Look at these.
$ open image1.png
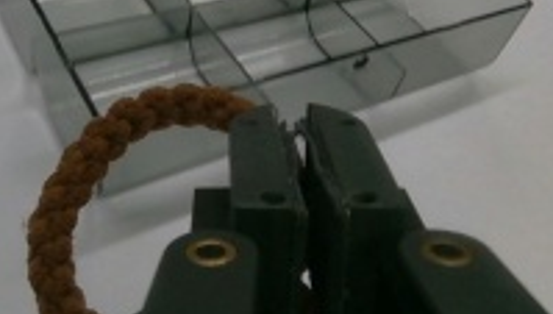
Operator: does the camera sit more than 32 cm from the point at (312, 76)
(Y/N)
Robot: N
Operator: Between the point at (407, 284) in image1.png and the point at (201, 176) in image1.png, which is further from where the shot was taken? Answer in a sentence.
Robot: Of the point at (201, 176) in image1.png and the point at (407, 284) in image1.png, the one with the larger depth is the point at (201, 176) in image1.png.
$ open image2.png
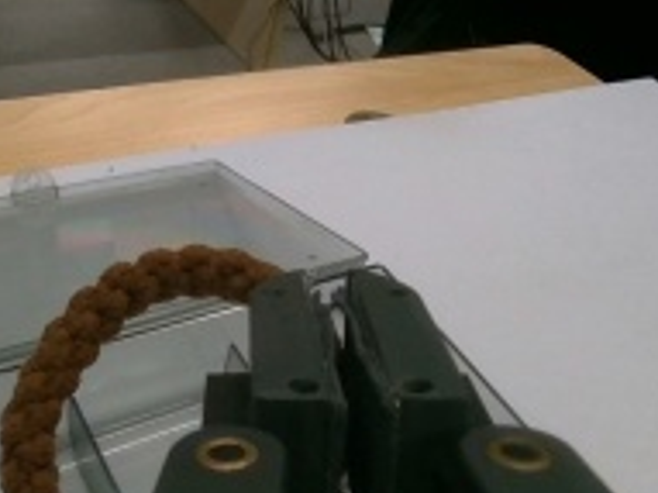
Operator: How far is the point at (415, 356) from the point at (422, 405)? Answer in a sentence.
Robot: Measured in 3D, the distance from the point at (415, 356) to the point at (422, 405) is 0.9 cm.
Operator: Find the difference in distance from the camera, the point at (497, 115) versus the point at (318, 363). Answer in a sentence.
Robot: In this image, the point at (497, 115) is behind the point at (318, 363) by roughly 41.6 cm.
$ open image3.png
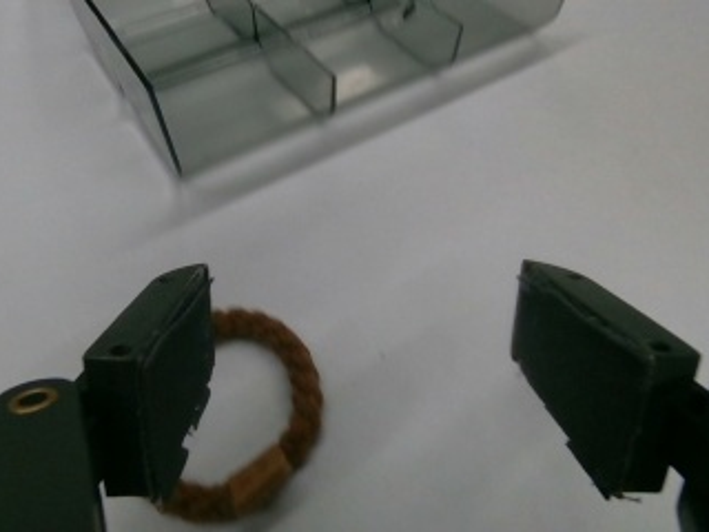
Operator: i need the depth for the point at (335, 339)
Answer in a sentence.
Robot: The photo places the point at (335, 339) at a depth of 13.9 cm.
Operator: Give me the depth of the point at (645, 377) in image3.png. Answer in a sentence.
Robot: The z-distance from the camera to the point at (645, 377) in image3.png is 6.9 cm.
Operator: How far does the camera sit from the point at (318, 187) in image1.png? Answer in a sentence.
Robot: The point at (318, 187) in image1.png appears at a camera distance of 9.0 cm.
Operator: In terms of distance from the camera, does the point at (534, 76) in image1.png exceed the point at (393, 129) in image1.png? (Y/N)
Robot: Y
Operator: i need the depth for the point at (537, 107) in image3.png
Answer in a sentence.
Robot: In camera coordinates, the point at (537, 107) in image3.png has a depth of 20.2 cm.
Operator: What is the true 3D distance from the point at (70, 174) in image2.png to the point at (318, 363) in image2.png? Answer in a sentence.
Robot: Measured point to point, the point at (70, 174) in image2.png and the point at (318, 363) in image2.png are 28.9 cm apart.
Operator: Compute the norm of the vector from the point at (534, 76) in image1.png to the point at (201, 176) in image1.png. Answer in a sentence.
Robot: The real-world distance between the point at (534, 76) in image1.png and the point at (201, 176) in image1.png is approximately 17.4 cm.
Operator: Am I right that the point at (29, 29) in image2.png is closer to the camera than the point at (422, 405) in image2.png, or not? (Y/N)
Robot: N
